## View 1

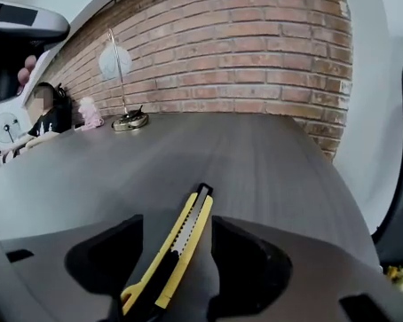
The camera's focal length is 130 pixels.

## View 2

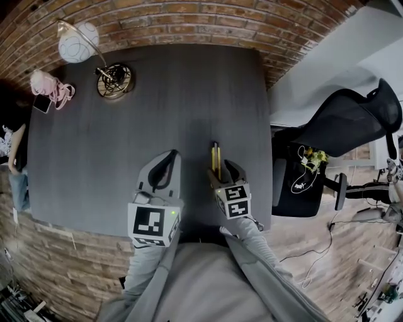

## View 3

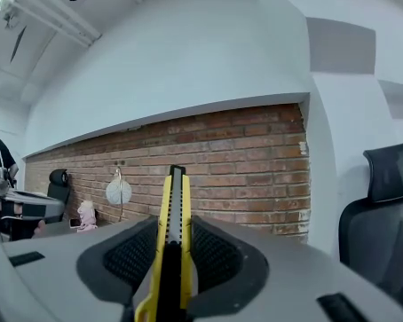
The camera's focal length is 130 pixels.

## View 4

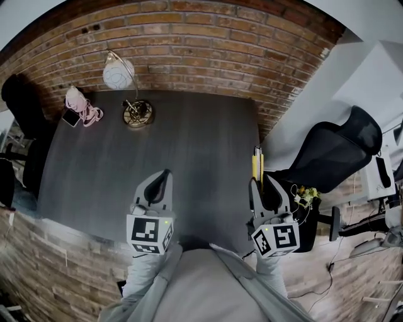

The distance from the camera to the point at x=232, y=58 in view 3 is 54.5 centimeters.
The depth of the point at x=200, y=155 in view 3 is 69.0 centimeters.
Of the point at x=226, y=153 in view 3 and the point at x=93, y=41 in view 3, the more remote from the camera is the point at x=93, y=41 in view 3.
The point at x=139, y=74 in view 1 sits 54.7 centimeters from the camera.
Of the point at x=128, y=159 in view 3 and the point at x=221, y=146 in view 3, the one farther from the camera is the point at x=128, y=159 in view 3.
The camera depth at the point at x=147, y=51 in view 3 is 68.3 centimeters.
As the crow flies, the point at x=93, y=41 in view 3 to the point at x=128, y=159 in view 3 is 177.9 centimeters.
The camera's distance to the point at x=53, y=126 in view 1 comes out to 64.5 centimeters.
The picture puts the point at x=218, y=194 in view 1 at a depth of 18.3 centimeters.
